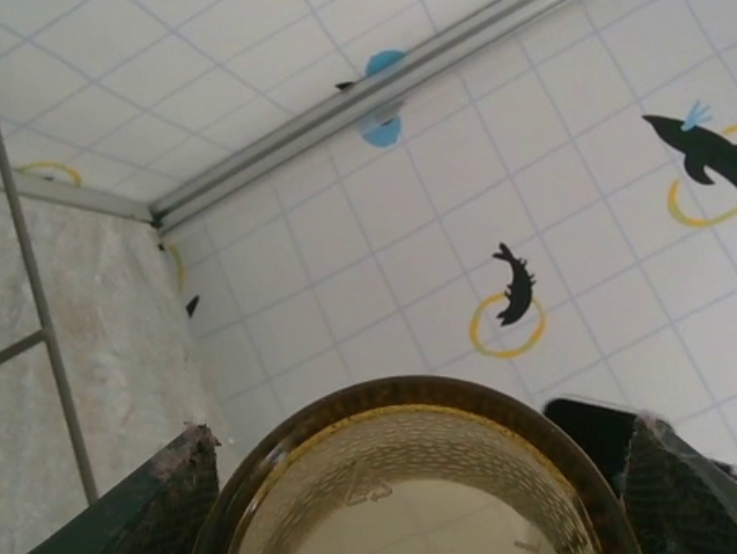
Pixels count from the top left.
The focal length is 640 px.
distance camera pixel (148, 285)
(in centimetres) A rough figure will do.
Looks like 65 cm.
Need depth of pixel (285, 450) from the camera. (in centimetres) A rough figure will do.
Close to 9 cm.
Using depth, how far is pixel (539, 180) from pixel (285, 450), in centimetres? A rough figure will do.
~61 cm
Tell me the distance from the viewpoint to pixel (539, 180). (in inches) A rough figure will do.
Maybe 26 in.
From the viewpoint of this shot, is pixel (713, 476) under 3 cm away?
no
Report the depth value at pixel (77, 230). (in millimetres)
That's 591 mm.
